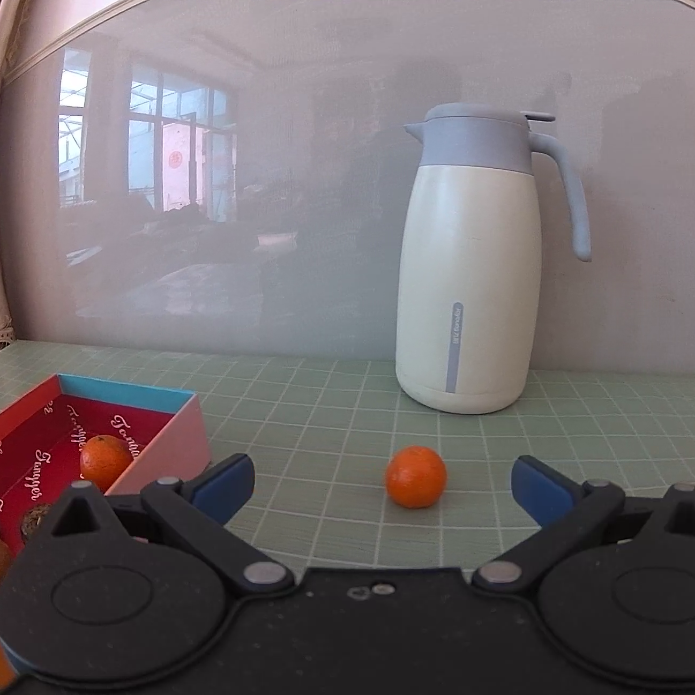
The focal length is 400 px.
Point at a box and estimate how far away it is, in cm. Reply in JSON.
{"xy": [178, 429], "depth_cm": 22.5}
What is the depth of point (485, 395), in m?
0.329
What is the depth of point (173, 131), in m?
0.384
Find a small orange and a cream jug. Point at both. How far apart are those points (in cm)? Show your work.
Small orange: pixel (417, 475), depth ≈ 22.7 cm
Cream jug: pixel (469, 268), depth ≈ 29.3 cm
Difference across the image ≈ 14.5 cm
Depth difference = 29.3 − 22.7 = 6.6 cm
Distance = √(difference across the image² + depth difference²) = √(14.5² + 6.6²) = 15.9 cm
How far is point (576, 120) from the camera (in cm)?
33.5
